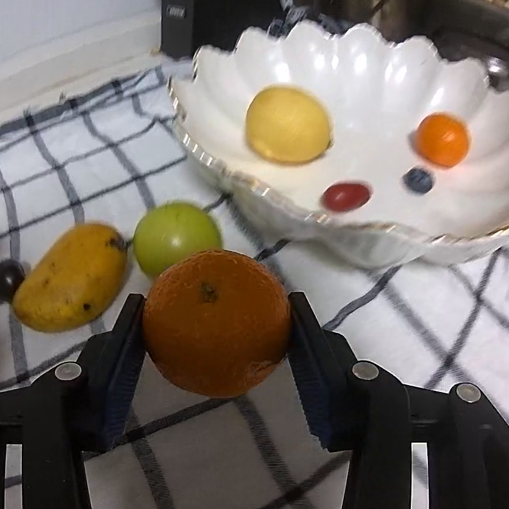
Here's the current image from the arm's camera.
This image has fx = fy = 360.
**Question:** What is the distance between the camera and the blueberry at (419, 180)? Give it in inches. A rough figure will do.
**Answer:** 9 in.

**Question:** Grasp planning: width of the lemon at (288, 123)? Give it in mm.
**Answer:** 61 mm.

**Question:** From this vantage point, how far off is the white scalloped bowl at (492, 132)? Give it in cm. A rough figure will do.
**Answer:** 23 cm.

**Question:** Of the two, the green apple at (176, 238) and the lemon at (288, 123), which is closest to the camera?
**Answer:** The green apple.

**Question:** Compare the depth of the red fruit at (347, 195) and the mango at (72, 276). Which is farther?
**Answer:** The red fruit.

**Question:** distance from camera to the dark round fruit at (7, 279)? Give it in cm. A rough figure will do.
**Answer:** 20 cm.

